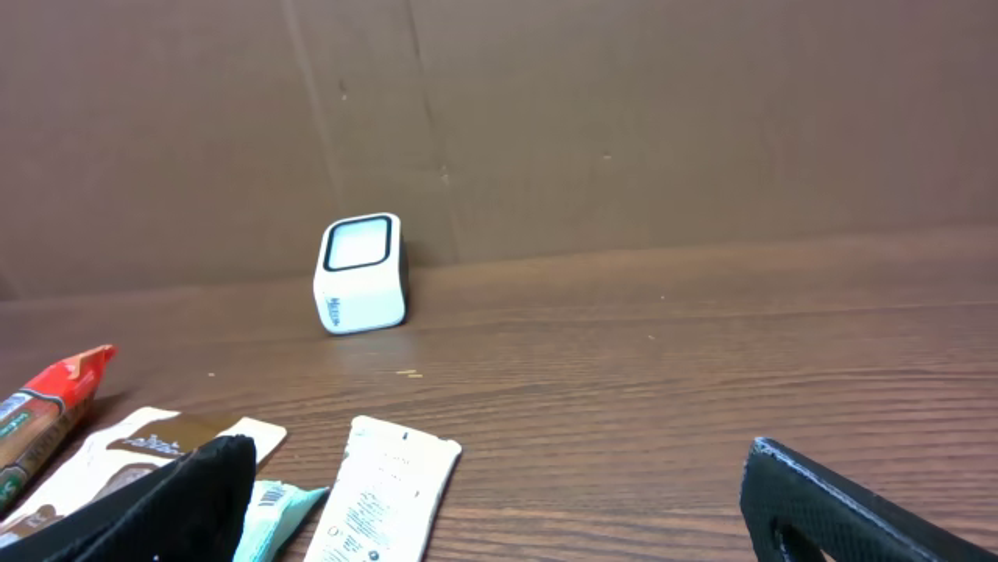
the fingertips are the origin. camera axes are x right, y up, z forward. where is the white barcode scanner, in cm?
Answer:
[-13.7, 4.0, 42.1]
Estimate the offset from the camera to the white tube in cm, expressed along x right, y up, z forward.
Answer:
[-6.4, -12.0, 29.1]
